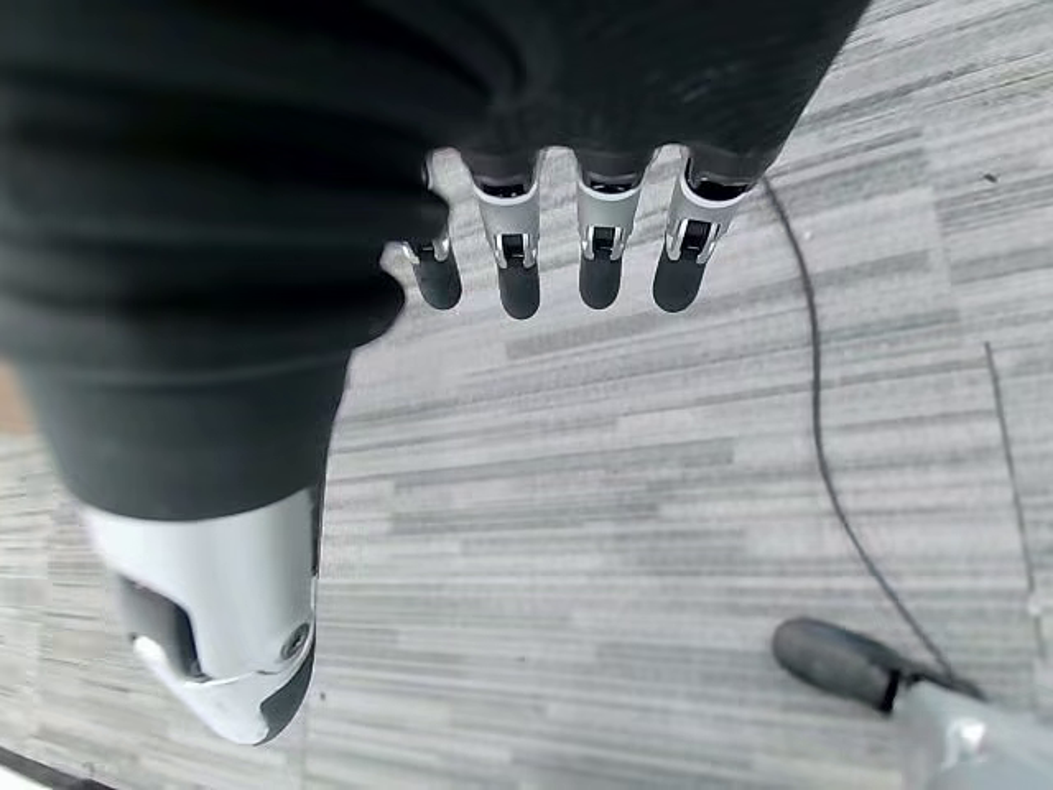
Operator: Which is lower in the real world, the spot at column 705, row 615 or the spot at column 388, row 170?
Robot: The spot at column 705, row 615.
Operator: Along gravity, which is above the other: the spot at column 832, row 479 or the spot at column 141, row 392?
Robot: The spot at column 141, row 392.
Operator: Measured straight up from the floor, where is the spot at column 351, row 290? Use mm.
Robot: 616 mm.
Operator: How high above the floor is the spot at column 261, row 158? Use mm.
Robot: 639 mm.
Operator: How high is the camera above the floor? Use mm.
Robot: 670 mm.
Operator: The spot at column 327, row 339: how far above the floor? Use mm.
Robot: 616 mm.
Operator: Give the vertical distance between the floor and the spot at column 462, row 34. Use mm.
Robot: 635 mm.
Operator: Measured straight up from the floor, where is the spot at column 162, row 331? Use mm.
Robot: 635 mm.
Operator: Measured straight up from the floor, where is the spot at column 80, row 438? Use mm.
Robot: 631 mm.
